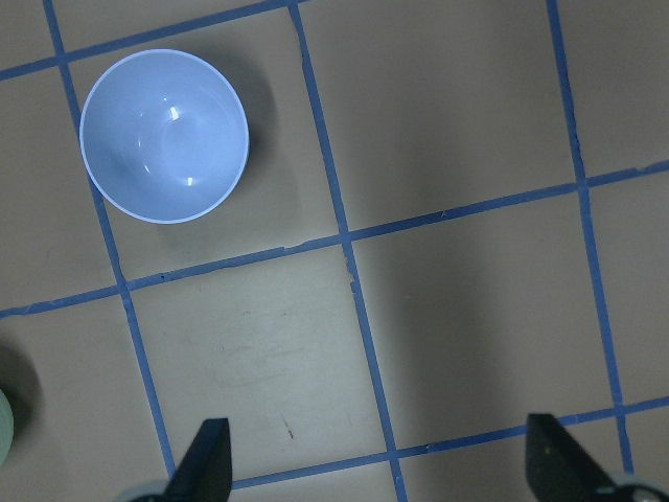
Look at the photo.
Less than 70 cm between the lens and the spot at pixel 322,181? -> Yes
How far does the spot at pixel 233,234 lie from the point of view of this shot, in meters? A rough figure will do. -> 0.50 m
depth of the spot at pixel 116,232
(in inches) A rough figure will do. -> 20 in
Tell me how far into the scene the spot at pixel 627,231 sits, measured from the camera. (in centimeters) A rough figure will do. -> 48 cm
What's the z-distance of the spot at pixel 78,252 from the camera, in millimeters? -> 511 mm
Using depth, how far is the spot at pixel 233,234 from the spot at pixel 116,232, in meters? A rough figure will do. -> 0.12 m
